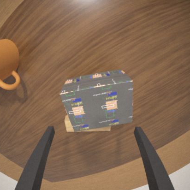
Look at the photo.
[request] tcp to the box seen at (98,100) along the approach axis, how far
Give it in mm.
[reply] 51mm
